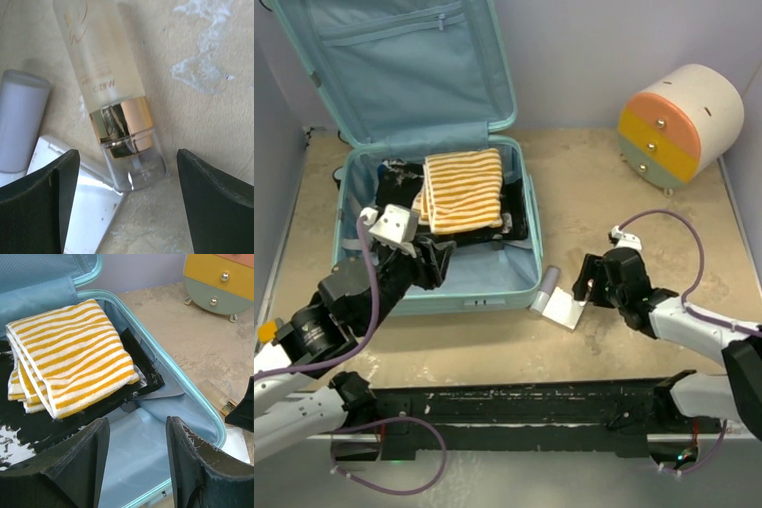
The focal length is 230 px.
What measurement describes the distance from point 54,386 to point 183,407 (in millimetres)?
217

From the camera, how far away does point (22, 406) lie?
0.367m

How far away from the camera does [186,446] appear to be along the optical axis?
90 millimetres

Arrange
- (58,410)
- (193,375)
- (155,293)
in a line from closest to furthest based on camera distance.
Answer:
1. (58,410)
2. (193,375)
3. (155,293)

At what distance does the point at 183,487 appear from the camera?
0.306 feet

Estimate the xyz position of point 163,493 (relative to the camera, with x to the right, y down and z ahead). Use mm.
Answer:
(48, 149, 296)

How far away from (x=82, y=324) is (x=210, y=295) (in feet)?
1.367

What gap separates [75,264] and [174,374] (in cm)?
31.0

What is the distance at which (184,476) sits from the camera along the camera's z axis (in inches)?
3.51

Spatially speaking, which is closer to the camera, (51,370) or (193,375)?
(51,370)

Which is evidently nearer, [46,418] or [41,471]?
[41,471]

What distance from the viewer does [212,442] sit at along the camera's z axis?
345 millimetres

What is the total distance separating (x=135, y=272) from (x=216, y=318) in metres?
0.288

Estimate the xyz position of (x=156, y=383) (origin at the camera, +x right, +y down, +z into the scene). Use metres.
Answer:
(0.059, 0.006, 0.441)

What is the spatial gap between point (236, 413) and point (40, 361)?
36.0 centimetres

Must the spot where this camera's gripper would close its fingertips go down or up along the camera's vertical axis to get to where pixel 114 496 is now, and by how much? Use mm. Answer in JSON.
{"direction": "down", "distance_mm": 159}

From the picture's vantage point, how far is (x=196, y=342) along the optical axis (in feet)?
2.024

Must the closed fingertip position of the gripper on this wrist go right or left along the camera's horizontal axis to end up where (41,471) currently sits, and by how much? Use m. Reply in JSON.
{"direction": "left", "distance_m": 0.031}

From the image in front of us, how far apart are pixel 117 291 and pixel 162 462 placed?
544 mm

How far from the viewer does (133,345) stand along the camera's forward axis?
0.474m

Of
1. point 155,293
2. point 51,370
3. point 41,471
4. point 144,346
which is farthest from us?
point 155,293

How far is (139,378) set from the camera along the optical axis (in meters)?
0.406

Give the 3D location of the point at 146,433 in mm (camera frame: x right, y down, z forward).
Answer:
(37, 98, 423)

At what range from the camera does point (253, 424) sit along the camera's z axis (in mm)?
383

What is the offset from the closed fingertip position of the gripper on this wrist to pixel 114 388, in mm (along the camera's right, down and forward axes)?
(-25, -14, 212)

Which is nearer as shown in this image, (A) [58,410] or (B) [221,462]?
(B) [221,462]

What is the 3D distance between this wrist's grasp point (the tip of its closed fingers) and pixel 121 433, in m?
0.283
